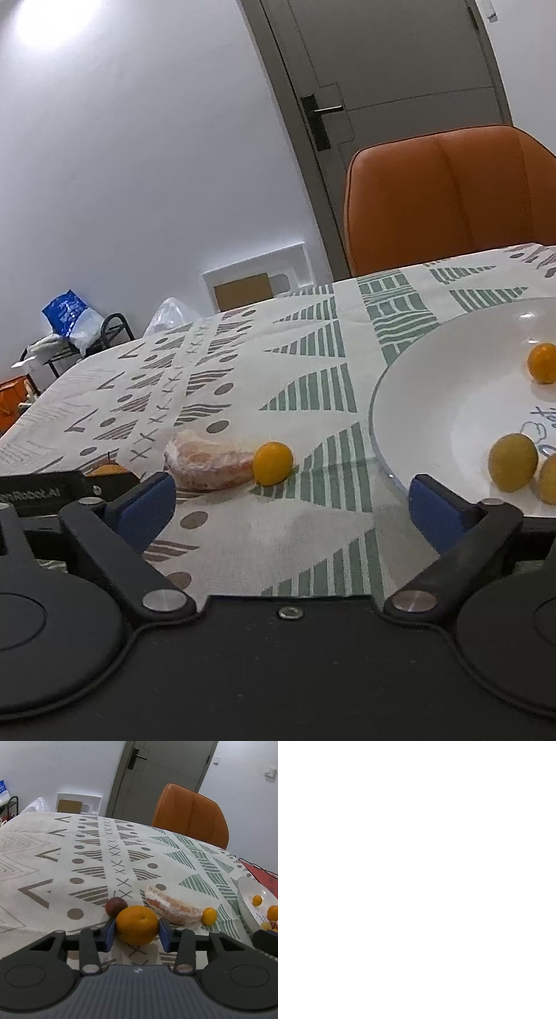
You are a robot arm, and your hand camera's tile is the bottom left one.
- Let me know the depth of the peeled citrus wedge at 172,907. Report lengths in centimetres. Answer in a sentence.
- The camera is separated from the peeled citrus wedge at 172,907 by 18.6 centimetres.
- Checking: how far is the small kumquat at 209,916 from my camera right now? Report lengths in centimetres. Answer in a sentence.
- From where the picture was taken, the small kumquat at 209,916 is about 19.6 centimetres away.
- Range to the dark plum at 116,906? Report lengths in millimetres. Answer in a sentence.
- The depth of the dark plum at 116,906 is 160 millimetres.
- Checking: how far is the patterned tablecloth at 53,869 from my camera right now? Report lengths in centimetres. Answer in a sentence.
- The estimated depth of the patterned tablecloth at 53,869 from the camera is 19.1 centimetres.
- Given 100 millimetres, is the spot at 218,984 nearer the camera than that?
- yes
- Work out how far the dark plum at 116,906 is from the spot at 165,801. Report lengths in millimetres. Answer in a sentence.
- The estimated distance from the spot at 165,801 to the dark plum at 116,906 is 553 millimetres.
